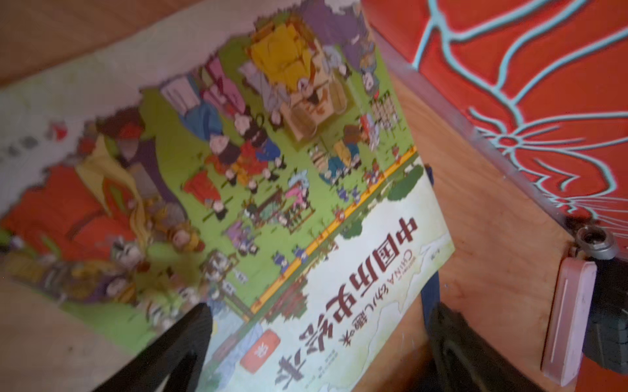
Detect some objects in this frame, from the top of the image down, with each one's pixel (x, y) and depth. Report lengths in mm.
1. illustrated children's book: [258, 163], 119 mm
2. pink plastic case: [562, 358], 374 mm

